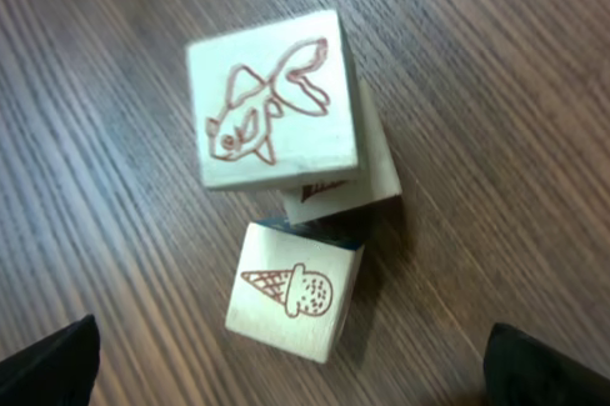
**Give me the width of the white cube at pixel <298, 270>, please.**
Around 3 cm.

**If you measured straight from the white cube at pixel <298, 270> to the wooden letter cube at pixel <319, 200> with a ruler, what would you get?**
Around 2 cm.

